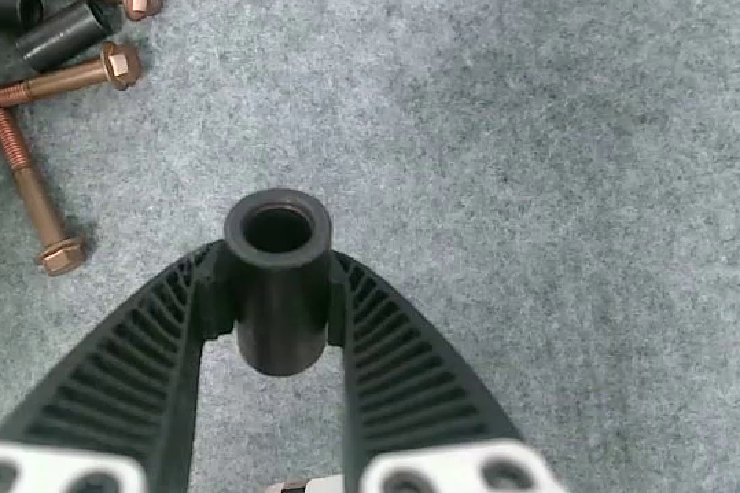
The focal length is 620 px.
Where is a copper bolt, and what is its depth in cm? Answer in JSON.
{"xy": [61, 256], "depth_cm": 24.4}
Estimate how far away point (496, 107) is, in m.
0.25
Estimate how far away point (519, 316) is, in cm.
24.2
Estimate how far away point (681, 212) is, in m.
0.24
